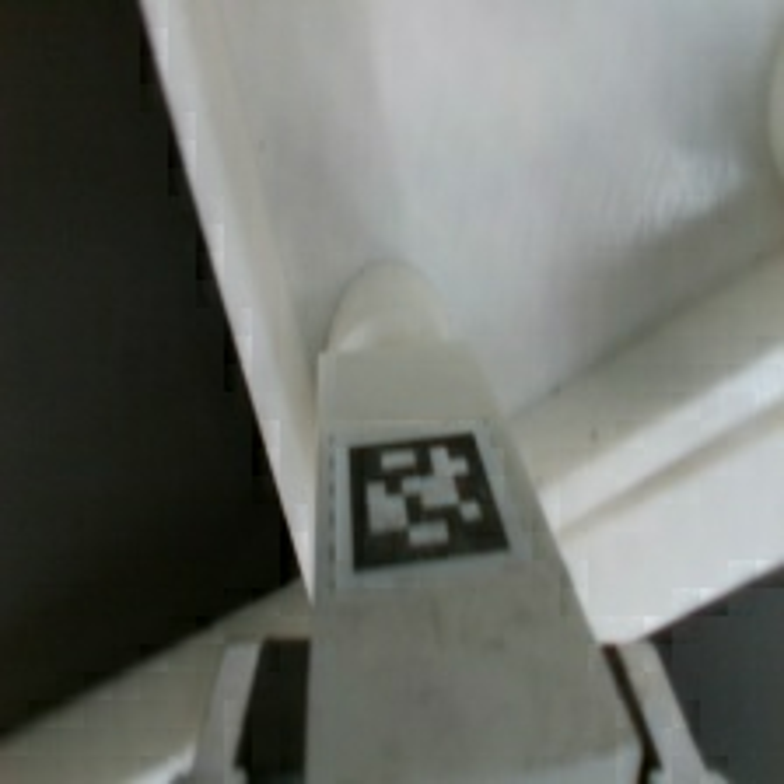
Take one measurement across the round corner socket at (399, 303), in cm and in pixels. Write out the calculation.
True size ~ 2.5 cm
Edge pixels: (337, 310), (438, 300)
Apparent size = sqrt((438 - 337)**2 + (310 - 300)**2) = 101 px
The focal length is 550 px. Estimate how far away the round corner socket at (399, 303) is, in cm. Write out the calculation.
Depth = focal length * true size / apparent size = 550 * 2.5 / 101 = 13.6 cm
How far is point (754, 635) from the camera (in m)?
0.169
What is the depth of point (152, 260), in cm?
13.9
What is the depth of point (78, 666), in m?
0.162
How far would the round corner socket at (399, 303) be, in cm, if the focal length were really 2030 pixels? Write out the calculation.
Depth = focal length * true size / apparent size = 2030 * 2.5 / 101 = 50.2 cm
